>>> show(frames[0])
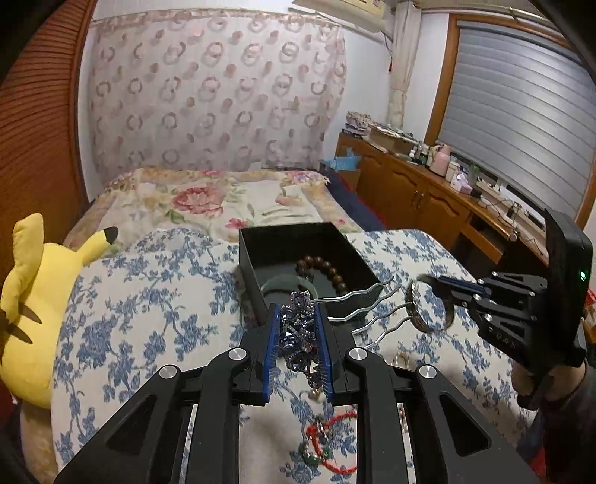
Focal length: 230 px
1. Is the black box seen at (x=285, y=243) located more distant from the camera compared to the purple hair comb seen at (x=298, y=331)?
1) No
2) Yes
2) Yes
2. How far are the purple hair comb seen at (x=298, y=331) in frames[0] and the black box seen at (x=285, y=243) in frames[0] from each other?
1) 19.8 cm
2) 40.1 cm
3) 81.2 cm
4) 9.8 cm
1) 19.8 cm
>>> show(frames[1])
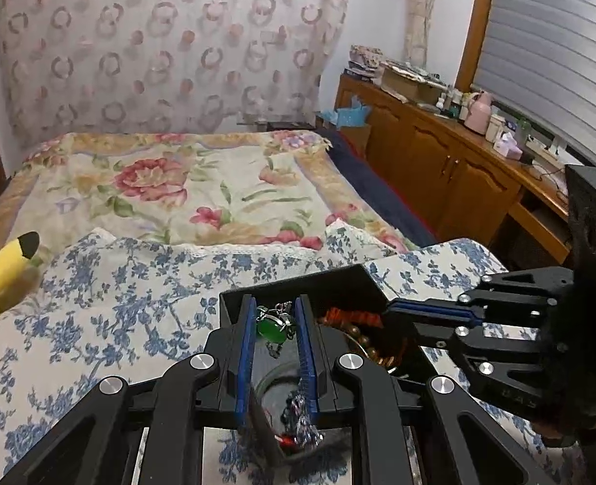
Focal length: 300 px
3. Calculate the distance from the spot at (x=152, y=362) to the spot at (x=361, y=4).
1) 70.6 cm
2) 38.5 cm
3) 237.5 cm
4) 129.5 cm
3) 237.5 cm
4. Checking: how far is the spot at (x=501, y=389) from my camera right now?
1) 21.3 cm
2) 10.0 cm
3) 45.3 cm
2) 10.0 cm
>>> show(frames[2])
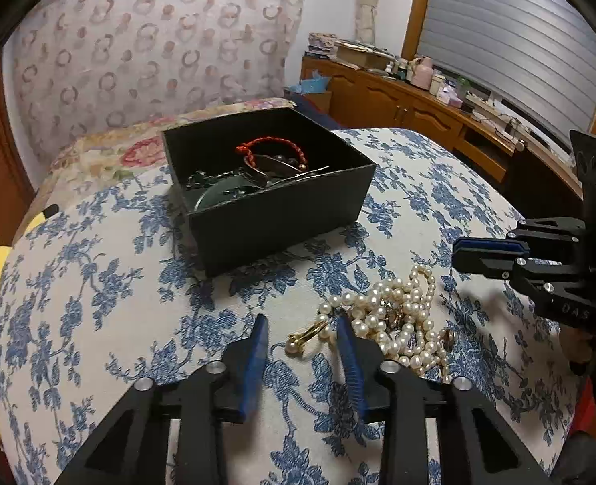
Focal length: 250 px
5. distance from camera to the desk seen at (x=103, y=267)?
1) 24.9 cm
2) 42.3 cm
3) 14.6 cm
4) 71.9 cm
3) 14.6 cm
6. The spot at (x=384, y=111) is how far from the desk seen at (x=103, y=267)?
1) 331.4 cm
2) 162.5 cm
2) 162.5 cm
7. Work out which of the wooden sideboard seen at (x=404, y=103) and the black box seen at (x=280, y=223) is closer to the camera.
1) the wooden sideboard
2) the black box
2) the black box
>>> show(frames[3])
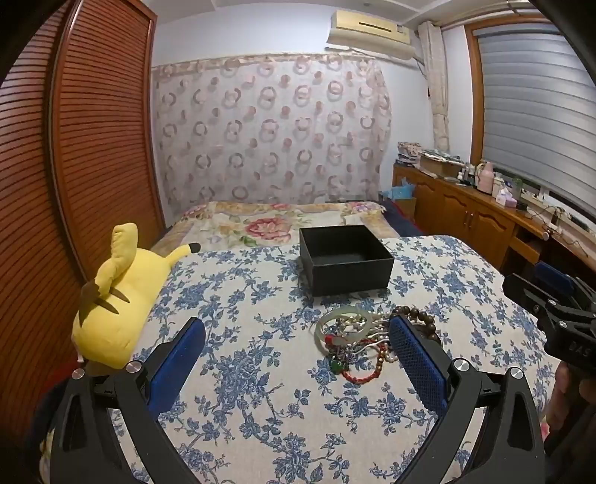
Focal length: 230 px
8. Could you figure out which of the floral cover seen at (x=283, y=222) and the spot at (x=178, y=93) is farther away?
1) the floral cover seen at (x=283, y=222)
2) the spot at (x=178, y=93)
2) the spot at (x=178, y=93)
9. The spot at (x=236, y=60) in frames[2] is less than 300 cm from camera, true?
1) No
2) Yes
2) Yes
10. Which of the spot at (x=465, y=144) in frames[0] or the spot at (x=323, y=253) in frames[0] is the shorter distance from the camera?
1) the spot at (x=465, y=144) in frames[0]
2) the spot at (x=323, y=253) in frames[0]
2) the spot at (x=323, y=253) in frames[0]
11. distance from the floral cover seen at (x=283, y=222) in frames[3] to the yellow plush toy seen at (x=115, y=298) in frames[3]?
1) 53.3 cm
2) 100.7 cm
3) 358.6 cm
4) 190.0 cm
2) 100.7 cm
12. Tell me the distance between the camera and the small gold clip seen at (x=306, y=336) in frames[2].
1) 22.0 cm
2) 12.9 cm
2) 12.9 cm
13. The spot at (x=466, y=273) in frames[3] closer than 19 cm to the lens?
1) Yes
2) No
2) No
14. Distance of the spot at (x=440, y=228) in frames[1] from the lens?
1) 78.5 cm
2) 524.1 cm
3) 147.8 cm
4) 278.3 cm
3) 147.8 cm
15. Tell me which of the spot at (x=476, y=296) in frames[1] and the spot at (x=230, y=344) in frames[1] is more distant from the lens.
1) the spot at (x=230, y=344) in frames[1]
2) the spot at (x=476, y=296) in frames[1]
2) the spot at (x=476, y=296) in frames[1]
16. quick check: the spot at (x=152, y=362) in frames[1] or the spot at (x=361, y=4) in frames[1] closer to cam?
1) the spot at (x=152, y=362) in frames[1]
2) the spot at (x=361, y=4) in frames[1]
1) the spot at (x=152, y=362) in frames[1]
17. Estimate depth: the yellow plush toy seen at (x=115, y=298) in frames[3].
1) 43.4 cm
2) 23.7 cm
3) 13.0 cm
1) 43.4 cm
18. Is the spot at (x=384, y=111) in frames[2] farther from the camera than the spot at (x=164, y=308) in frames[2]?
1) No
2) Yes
2) Yes
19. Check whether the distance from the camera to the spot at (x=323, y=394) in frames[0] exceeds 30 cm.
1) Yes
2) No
2) No
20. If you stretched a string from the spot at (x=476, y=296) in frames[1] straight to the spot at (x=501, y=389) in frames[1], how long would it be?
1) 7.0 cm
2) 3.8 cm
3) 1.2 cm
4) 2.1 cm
1) 7.0 cm
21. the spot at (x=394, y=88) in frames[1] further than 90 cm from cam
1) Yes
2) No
1) Yes
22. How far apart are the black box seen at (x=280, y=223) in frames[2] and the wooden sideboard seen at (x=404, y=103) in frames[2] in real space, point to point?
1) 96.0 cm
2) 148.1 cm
2) 148.1 cm
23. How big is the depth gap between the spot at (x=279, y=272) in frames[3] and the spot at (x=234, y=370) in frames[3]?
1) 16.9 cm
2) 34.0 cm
1) 16.9 cm
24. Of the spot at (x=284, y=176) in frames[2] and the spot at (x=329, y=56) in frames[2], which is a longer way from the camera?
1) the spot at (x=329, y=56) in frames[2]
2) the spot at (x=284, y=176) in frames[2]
1) the spot at (x=329, y=56) in frames[2]
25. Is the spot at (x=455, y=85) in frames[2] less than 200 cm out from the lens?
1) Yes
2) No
1) Yes
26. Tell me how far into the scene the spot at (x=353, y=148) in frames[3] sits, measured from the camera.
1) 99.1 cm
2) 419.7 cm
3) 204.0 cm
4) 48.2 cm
3) 204.0 cm
